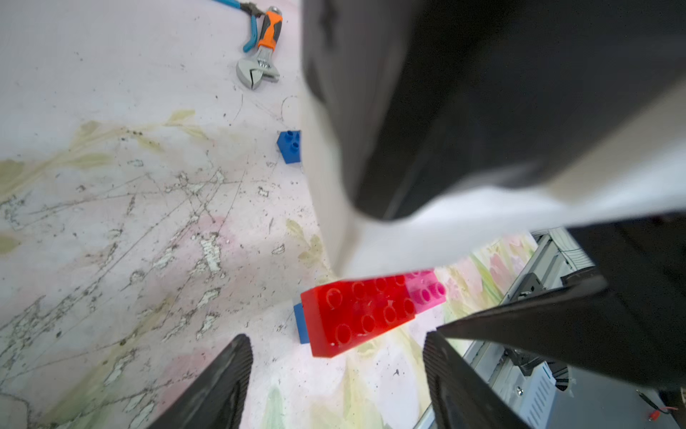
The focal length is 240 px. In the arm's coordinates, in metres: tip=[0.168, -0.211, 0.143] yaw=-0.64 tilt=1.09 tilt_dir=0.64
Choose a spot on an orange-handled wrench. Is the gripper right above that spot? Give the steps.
Orange-handled wrench: at (262, 63)
Spot straight below the gripper: (258, 355)
Gap right in the image ≈ -0.053 m
Gap up in the image ≈ 0.328 m
Image right, in the arm's axes = (cos(yaw), sin(yaw)) = (cos(-0.64), sin(-0.64)) = (0.802, -0.597)
Image up, in the arm's axes = (-sin(yaw), cos(yaw)) = (0.597, 0.802)
Move = gap right × image right + gap up × image up = -0.053 × (0.802, -0.597) + 0.328 × (0.597, 0.802) = (0.153, 0.295) m
Target = tip + move = (0.168, -0.211) + (0.153, 0.295) = (0.321, 0.084) m
Length of the move = √(0.153² + 0.295²) = 0.332 m
Lined up (within 0.02 m)? 0.332 ≥ 0.02, so no
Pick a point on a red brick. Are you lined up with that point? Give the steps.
Red brick: at (356, 315)
Spot straight below the gripper: (258, 355)
Gap right in the image ≈ 0.023 m
Gap up in the image ≈ 0.015 m
Image right, in the arm's axes = (cos(yaw), sin(yaw)) = (cos(-0.64), sin(-0.64)) = (0.802, -0.597)
Image up, in the arm's axes = (-sin(yaw), cos(yaw)) = (0.597, 0.802)
Move = gap right × image right + gap up × image up = 0.023 × (0.802, -0.597) + 0.015 × (0.597, 0.802) = (0.027, -0.002) m
Target = tip + move = (0.168, -0.211) + (0.027, -0.002) = (0.195, -0.213) m
Length of the move = √(0.027² + (-0.002)²) = 0.027 m
Lined up (within 0.02 m)? 0.027 ≥ 0.02, so no
